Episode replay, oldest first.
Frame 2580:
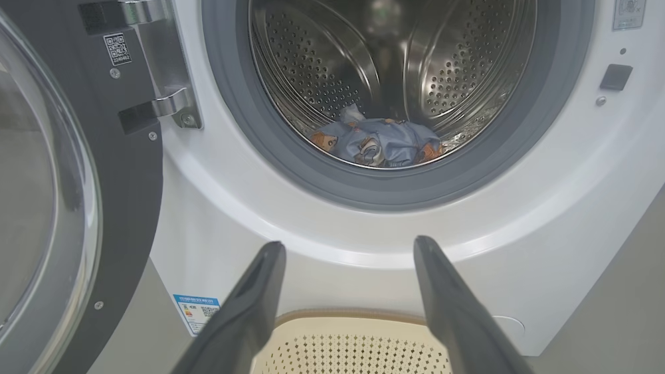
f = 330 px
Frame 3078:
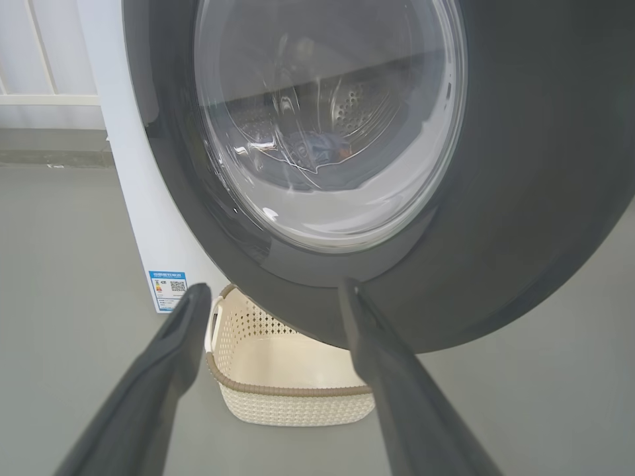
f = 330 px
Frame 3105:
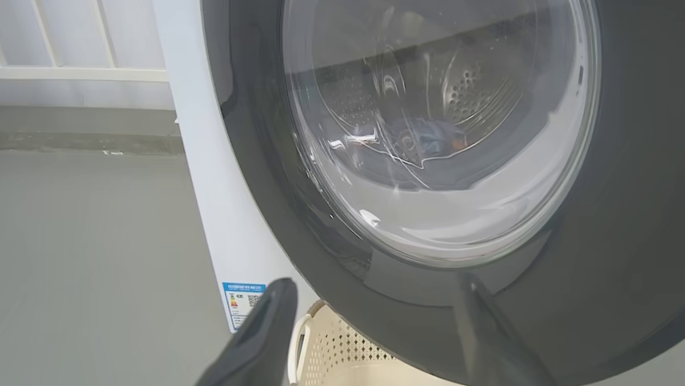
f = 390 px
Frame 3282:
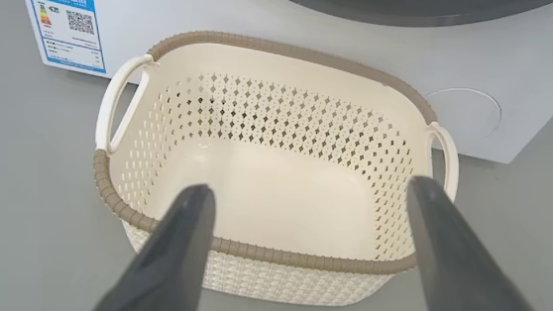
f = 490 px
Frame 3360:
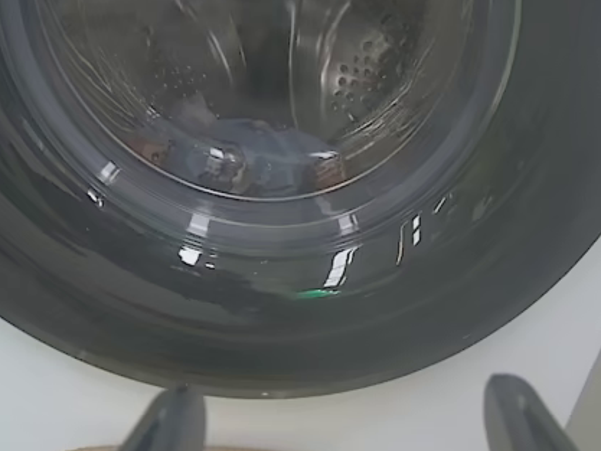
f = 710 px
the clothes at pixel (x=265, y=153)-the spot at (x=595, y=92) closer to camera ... The spot at (x=595, y=92).
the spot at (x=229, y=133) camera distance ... 18.6 in.
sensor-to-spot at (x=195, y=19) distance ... 17.3 in.
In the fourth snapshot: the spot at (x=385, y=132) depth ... 19.8 in.
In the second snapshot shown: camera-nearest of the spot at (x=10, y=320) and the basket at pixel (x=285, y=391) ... The basket at pixel (x=285, y=391).
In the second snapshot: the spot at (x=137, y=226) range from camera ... 19.2 in.
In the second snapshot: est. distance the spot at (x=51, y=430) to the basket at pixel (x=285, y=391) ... 14.1 in.
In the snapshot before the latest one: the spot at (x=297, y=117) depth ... 20.8 in.
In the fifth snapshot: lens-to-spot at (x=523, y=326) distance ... 20.1 in.
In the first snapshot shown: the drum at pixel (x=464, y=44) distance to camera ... 20.4 in.
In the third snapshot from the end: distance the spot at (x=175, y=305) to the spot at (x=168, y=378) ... 5.7 in.
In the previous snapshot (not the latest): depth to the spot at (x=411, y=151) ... 18.5 in.
